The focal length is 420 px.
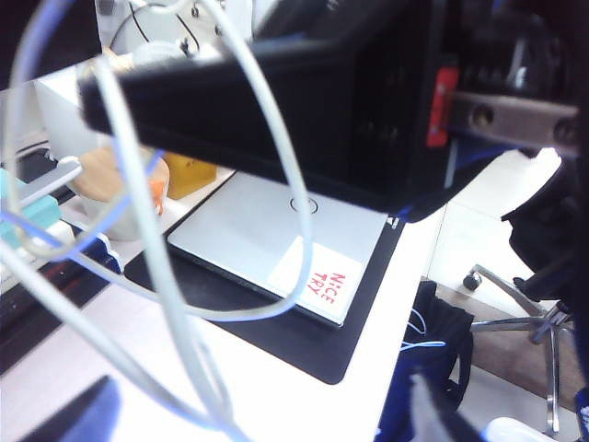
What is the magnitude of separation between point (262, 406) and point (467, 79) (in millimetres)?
361

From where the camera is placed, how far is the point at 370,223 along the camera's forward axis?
1.940ft

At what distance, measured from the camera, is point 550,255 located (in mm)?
1032

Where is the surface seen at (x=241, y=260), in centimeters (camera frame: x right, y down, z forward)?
(-7.2, 4.5, 49.4)

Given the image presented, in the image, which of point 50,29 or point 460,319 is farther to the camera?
point 460,319

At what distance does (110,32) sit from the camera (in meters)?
0.665

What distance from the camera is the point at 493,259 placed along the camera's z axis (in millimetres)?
1693

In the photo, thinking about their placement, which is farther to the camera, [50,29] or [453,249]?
[453,249]

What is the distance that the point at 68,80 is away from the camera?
50.0 centimetres

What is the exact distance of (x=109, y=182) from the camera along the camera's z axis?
460mm

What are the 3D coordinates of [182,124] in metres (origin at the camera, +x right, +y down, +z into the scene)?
(-0.029, -0.024, 0.102)

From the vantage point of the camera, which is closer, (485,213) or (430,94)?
(430,94)

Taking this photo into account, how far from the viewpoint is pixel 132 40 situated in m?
0.686

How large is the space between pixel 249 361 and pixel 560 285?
2.911 feet

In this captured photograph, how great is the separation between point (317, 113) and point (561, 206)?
1090 millimetres

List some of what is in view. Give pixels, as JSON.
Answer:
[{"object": "white charging cable", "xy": [156, 246]}]

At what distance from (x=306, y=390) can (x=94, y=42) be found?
42.6cm

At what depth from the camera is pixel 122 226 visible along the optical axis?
48.3 centimetres
